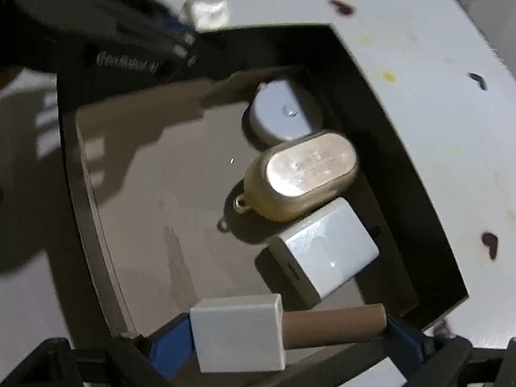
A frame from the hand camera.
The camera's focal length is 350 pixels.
* **the beige oval case width estimate:** 4.3 cm
* **true width of the white cube:** 5.7 cm
* **larger camera distance the grey round disc or the beige oval case:** the grey round disc
